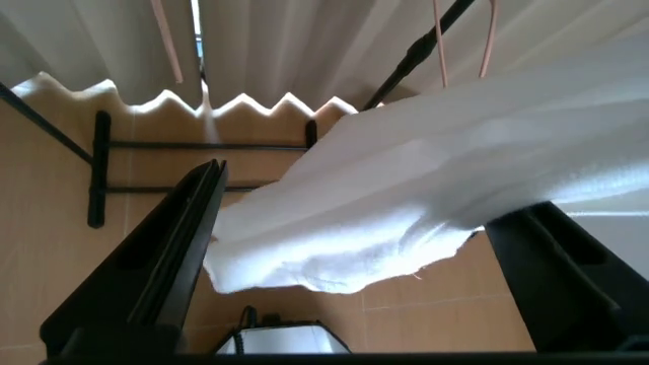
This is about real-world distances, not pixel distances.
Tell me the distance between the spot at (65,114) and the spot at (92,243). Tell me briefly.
About 18.7 in apart.
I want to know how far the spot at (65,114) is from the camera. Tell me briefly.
Roughly 45.7 in from the viewpoint.
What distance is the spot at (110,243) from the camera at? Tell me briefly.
It's 43.4 in away.
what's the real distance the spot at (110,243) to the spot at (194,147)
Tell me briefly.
The distance is about 17.0 in.
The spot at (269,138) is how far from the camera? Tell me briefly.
Depth: 53.0 in.
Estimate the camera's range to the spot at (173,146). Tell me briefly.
Close to 48.1 in.
